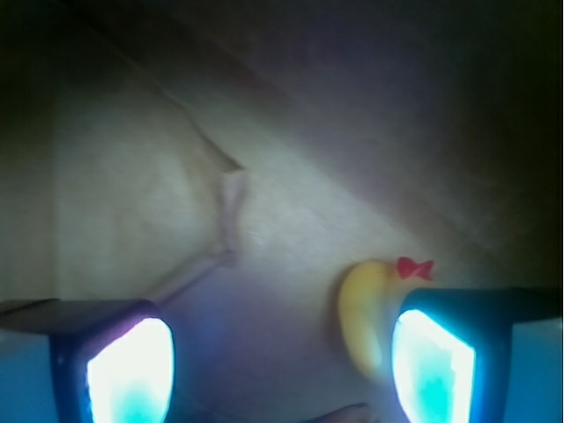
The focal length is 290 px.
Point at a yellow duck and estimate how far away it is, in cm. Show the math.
Pixel: (374, 288)
Endpoints: (353, 363), (394, 264)
Size in the image = √((394 - 353)² + (363 - 264)²) = 107 px
Actual size ≈ 3.4 cm
Depth = focal length · actual size / size in the image = 290 · 3.4 / 107 = 9.2 cm
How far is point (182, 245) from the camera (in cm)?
8.9
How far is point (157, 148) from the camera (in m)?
0.092
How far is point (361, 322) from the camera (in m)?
0.090
